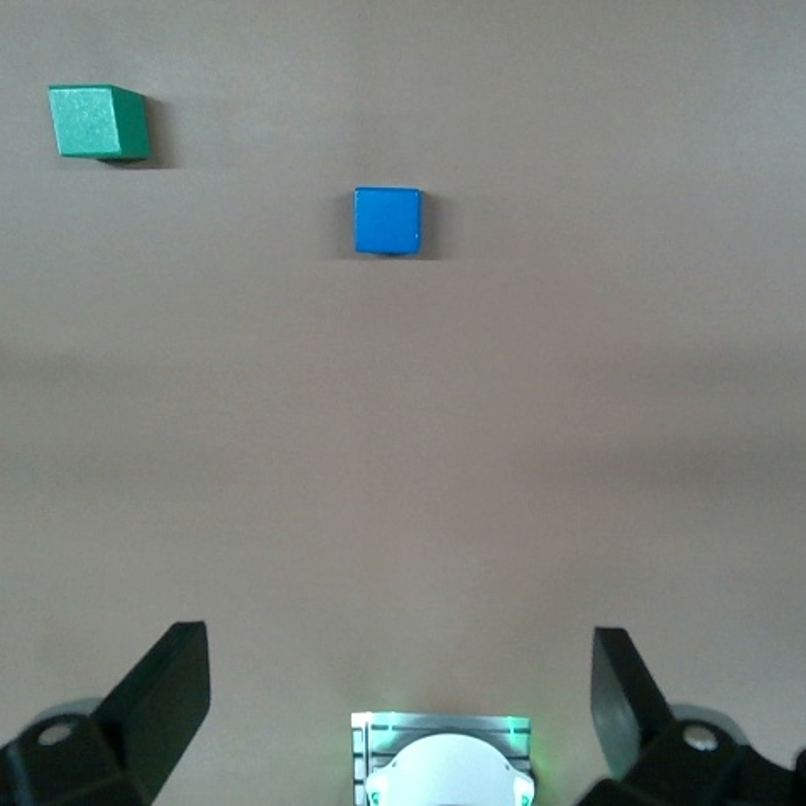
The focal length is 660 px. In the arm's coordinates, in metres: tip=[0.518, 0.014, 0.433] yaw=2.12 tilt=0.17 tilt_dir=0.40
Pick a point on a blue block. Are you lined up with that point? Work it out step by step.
Blue block: at (384, 210)
Going straight down, the gripper lands at: (445, 334)
Gap right in the image ~ -0.046 m
Gap up in the image ~ 0.108 m
Image right, in the arm's axes = (cos(yaw), sin(yaw)) = (cos(2.12), sin(2.12)) = (-0.522, 0.853)
Image up, in the arm's axes = (-sin(yaw), cos(yaw)) = (-0.853, -0.522)
Move = gap right * image right + gap up * image up = -0.046 * (-0.522, 0.853) + 0.108 * (-0.853, -0.522) = (-0.068, -0.096) m
New position = tip + move = (0.518, 0.014) + (-0.068, -0.096) = (0.450, -0.082) m
Distance to move = sqrt((-0.068)**2 + (-0.096)**2) = 0.118 m
Lined up (within 0.02 m)? 0.118 >= 0.02, so no
